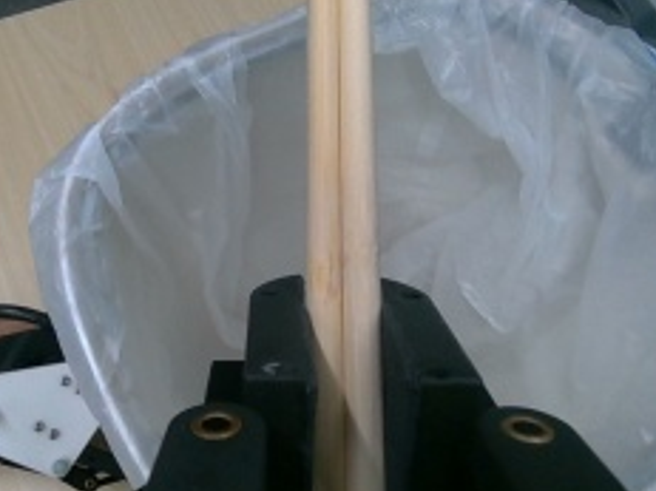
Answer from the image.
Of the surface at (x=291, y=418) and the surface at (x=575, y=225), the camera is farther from the surface at (x=575, y=225).
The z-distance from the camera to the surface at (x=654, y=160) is 21.8 cm.
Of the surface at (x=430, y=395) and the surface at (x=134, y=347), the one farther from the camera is the surface at (x=134, y=347).
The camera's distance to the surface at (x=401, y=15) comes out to 23.1 cm.
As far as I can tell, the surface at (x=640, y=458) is 17.0 cm from the camera.
